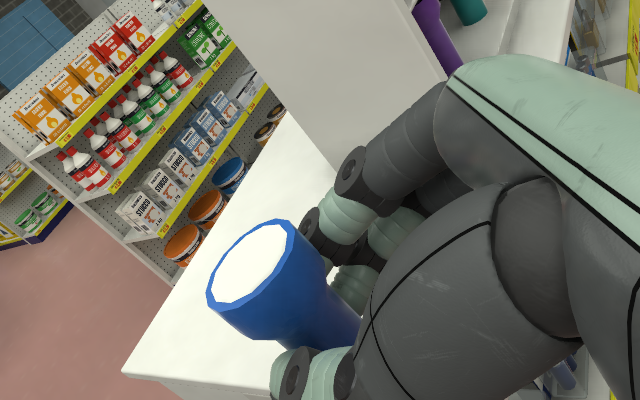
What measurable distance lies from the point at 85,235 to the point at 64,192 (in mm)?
2774

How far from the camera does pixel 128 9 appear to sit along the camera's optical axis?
319.4cm

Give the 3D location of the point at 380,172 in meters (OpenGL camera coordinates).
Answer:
(0.020, 0.009, -0.175)

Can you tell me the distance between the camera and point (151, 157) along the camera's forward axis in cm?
315.5

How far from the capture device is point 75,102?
248.9cm

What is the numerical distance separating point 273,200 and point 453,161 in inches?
17.15

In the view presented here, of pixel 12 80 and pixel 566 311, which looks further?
pixel 12 80

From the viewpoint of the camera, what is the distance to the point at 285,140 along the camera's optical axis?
25.80 inches

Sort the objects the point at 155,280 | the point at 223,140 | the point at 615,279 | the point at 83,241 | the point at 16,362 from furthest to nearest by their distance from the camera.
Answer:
the point at 83,241 > the point at 16,362 > the point at 155,280 > the point at 223,140 > the point at 615,279

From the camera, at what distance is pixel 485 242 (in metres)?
0.091

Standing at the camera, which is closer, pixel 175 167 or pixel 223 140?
pixel 175 167

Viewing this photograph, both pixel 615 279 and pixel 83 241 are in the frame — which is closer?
pixel 615 279

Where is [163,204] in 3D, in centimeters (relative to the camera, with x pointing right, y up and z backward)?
(-82.6, -2.4, -279.4)

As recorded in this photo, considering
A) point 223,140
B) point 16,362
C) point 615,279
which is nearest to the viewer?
point 615,279

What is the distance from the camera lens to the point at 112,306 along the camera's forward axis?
12.094ft

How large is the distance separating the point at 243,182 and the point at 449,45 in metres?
0.295

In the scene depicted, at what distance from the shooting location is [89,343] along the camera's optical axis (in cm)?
348.7

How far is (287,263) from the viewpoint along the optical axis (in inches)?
6.64

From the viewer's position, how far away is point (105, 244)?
4.714 meters

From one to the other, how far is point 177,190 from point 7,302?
3.508 meters

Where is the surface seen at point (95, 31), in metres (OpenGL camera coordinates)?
(-1.277, 0.958, -3.012)

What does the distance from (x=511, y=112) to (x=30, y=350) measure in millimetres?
4634

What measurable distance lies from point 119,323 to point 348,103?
11.154 ft
